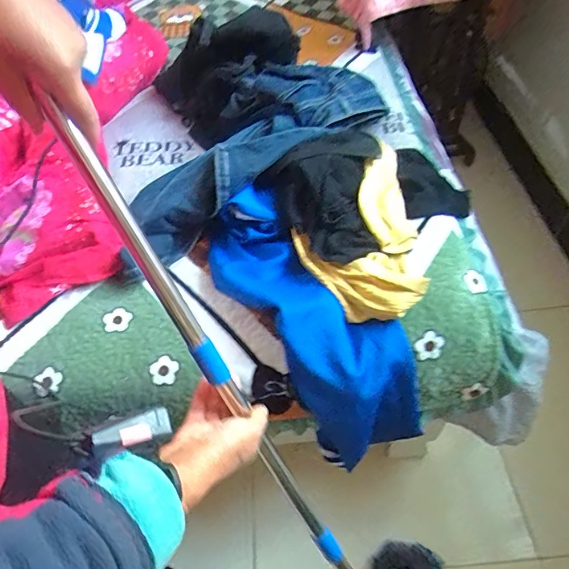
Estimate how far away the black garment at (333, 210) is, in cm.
77.3
